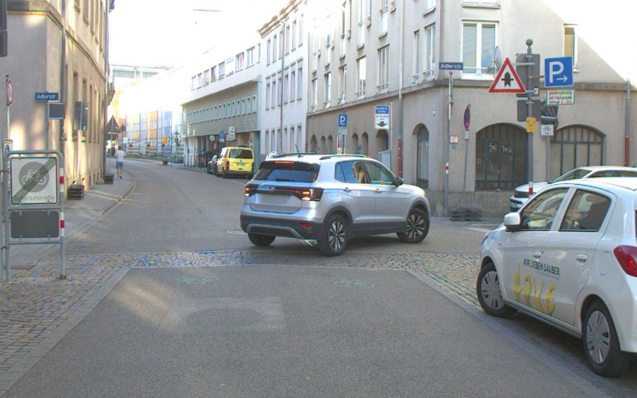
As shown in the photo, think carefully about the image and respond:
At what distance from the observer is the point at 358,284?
10.5 m

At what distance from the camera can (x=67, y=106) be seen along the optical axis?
2585cm

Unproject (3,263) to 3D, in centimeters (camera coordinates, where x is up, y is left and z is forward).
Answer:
(-92, 477, 1264)

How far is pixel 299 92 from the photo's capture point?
47.2 metres

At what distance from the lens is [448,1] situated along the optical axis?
76.2 feet

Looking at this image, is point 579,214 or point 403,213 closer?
point 579,214

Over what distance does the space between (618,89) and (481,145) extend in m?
5.24

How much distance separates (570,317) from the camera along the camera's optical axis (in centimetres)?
723

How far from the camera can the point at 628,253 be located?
6.34 metres

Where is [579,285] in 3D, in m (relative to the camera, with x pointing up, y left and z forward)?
(-0.69, -2.18, 7.00)

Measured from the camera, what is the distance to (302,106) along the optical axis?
152 feet

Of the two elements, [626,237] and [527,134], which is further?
[527,134]

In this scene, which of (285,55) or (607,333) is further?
(285,55)

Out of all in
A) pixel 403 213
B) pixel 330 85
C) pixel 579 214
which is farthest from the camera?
pixel 330 85

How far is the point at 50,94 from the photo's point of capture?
21472mm

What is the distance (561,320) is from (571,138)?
58.0ft

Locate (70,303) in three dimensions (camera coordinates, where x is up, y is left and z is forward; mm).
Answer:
(-1067, 2646, 8941)

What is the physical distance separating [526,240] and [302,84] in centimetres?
3977

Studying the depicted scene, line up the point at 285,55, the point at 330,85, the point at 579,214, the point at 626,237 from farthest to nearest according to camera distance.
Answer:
1. the point at 285,55
2. the point at 330,85
3. the point at 579,214
4. the point at 626,237

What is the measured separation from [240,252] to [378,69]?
17918 mm

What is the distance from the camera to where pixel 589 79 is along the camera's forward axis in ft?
78.5

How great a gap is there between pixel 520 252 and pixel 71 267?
22.1ft

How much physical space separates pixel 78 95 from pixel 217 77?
4768cm
